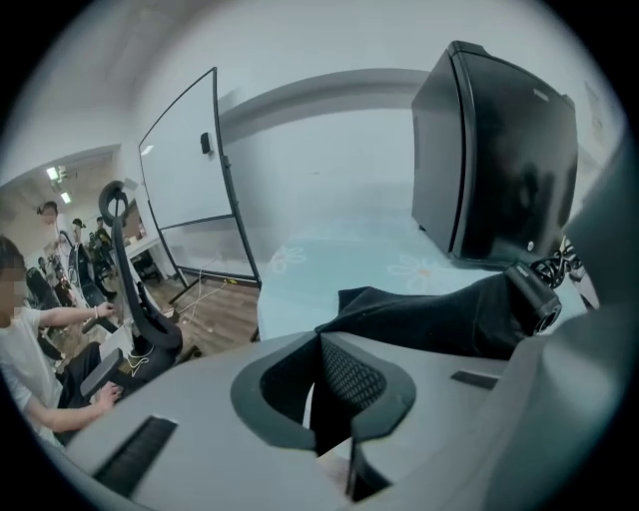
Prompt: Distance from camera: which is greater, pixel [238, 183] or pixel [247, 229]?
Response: pixel [247, 229]

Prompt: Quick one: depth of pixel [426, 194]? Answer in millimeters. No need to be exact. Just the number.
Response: 408

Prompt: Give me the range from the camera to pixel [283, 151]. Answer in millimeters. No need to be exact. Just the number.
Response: 803

